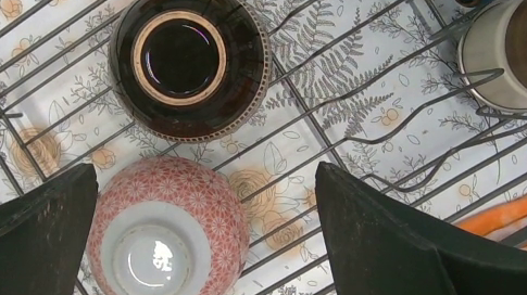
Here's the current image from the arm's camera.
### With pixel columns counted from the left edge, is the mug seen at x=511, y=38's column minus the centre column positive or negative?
Positive.

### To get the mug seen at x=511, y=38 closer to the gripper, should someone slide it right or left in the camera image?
Left.

